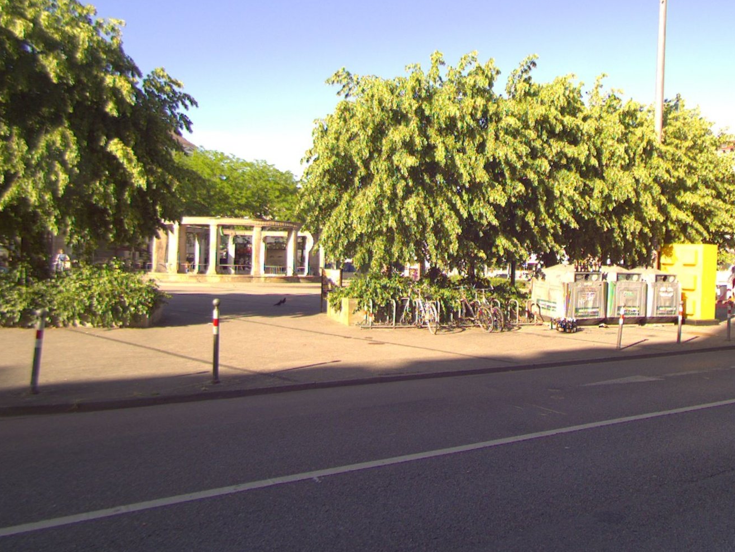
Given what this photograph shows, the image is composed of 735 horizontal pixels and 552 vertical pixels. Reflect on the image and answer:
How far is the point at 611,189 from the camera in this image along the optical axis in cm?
1529

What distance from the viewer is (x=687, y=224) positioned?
1731cm

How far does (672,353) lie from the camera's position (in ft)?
34.7

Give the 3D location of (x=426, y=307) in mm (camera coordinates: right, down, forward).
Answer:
(1387, 710, 12791)

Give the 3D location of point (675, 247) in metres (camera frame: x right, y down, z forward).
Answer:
(9.93, -0.88, 16.84)

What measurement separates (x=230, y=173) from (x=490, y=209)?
5064cm

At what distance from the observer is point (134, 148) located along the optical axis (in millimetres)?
12856

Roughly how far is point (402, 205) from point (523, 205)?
4.32 m

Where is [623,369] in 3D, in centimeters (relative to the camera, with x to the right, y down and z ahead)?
(415, 146, 859)

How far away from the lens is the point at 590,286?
14380 mm

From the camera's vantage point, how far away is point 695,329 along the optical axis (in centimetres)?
1375

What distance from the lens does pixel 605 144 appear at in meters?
15.3

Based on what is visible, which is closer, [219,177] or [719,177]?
[719,177]

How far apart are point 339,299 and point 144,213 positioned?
4.99m

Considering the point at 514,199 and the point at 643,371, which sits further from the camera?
the point at 514,199

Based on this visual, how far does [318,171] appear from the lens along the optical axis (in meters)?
14.5

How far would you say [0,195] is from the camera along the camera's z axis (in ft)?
36.3

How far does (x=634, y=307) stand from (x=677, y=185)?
4601 mm

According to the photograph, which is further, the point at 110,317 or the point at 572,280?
the point at 572,280

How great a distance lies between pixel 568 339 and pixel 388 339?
3.94 m

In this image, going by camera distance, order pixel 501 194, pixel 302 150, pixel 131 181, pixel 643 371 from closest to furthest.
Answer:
1. pixel 643 371
2. pixel 131 181
3. pixel 501 194
4. pixel 302 150

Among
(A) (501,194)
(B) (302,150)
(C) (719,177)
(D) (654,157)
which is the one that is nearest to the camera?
(A) (501,194)

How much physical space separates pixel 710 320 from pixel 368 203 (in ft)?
37.0
